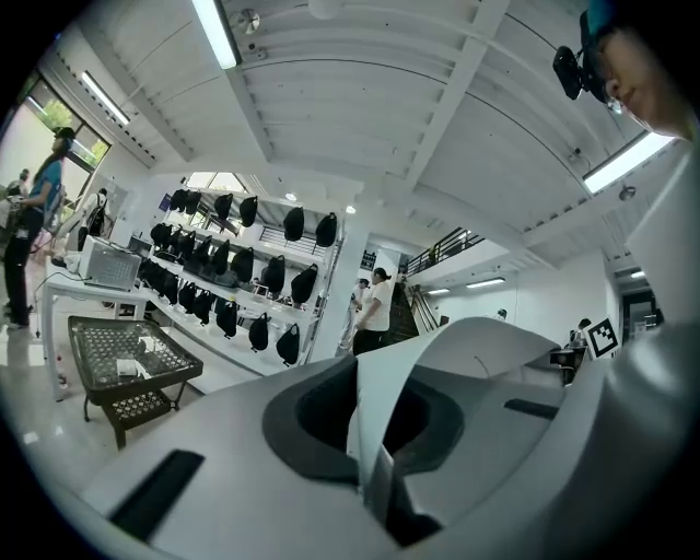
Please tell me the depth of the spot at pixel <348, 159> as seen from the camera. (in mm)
1773 mm
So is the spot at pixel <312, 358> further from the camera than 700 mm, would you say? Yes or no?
Yes
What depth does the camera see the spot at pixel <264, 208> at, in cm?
140.0 cm
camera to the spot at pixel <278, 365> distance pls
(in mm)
1088 mm
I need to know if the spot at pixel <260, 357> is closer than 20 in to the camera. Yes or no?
No
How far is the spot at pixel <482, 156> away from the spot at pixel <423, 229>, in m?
6.666 m
